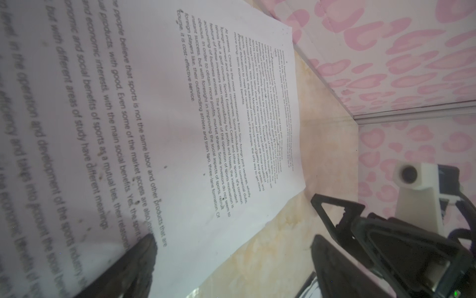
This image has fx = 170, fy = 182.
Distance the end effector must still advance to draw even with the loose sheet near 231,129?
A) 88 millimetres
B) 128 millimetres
A

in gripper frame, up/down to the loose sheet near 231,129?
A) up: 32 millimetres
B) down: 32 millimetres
A

